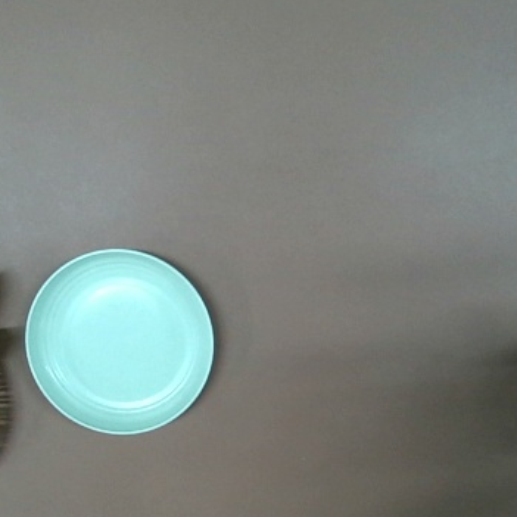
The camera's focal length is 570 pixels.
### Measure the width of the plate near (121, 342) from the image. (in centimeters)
19.9cm.

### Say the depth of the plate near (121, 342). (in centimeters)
62.0cm.

